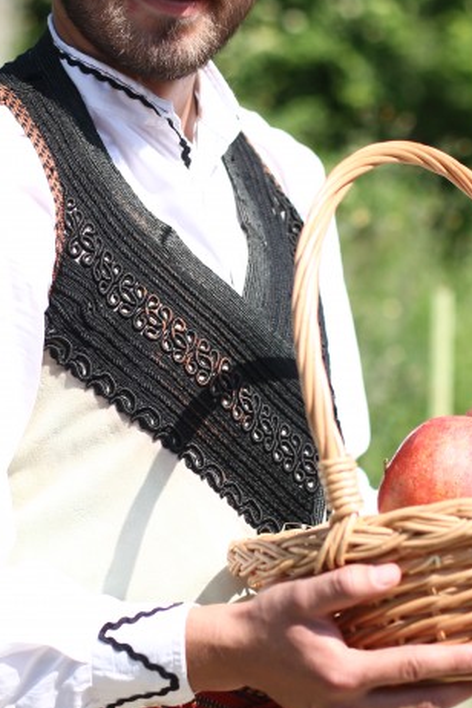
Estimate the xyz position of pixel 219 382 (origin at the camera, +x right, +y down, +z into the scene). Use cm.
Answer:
(-2, 3, 147)

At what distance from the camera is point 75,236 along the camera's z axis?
141 cm

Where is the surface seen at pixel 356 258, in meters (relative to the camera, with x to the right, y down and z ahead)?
(0.47, -0.37, 6.07)

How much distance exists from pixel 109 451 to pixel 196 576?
0.49ft

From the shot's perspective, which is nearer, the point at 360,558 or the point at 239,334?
the point at 360,558

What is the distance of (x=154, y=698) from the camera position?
1.26 meters

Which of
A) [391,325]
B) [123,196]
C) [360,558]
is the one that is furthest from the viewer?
[391,325]

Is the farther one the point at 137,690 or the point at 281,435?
the point at 281,435

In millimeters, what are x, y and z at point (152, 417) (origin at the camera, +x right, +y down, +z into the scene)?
(-77, 59, 1431)

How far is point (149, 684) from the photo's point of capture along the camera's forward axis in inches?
49.3

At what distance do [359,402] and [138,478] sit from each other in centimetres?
43

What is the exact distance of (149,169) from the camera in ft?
5.03

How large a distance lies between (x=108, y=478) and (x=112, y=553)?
7 cm

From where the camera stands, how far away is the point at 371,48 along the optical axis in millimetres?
10426

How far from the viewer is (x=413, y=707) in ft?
4.03

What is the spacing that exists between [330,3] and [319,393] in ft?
29.7

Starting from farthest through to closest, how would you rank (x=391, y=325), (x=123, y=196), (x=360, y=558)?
(x=391, y=325), (x=123, y=196), (x=360, y=558)

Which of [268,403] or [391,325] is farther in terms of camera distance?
[391,325]

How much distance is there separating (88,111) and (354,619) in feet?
1.88

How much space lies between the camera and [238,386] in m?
1.48

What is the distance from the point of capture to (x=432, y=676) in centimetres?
120

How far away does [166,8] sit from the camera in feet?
4.97

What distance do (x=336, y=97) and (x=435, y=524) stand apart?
30.7 feet
